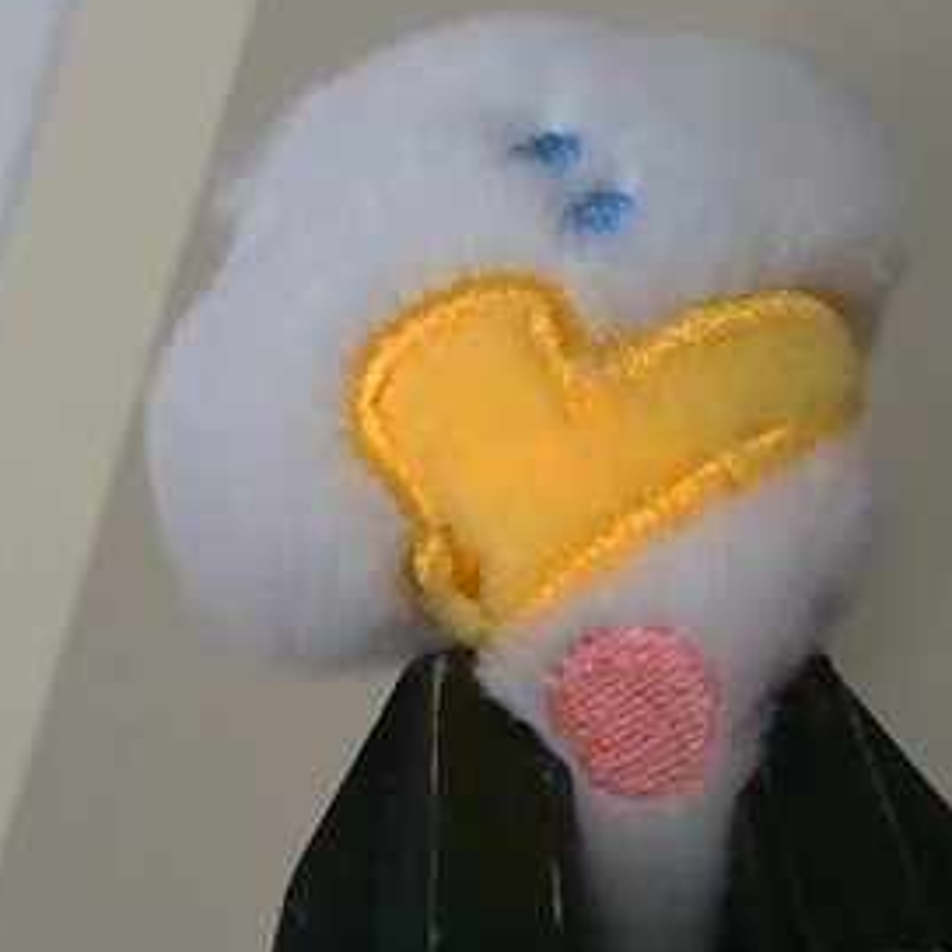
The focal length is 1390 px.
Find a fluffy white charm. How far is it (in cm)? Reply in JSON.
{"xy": [537, 341], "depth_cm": 7.7}
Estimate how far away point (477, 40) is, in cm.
8.8
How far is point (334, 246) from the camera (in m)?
0.08
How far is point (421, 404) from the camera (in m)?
0.08
